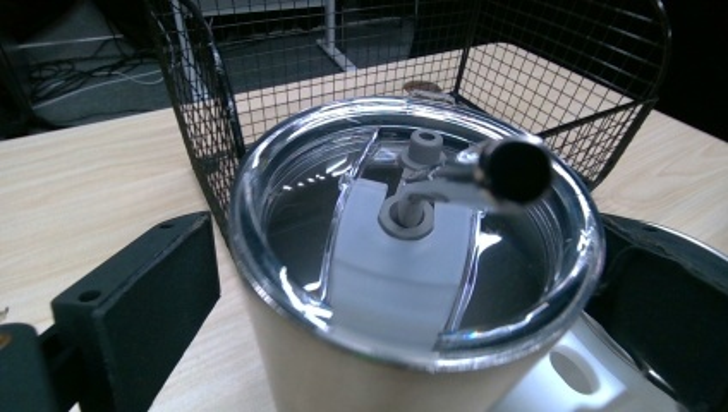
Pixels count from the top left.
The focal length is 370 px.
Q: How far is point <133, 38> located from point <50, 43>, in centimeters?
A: ~37.9 cm
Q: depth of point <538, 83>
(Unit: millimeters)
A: ~554 mm
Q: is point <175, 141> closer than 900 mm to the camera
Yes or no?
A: Yes
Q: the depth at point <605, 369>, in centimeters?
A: ~21.4 cm
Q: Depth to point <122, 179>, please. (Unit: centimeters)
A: ~32.5 cm
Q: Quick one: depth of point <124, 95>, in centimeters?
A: ~166.6 cm
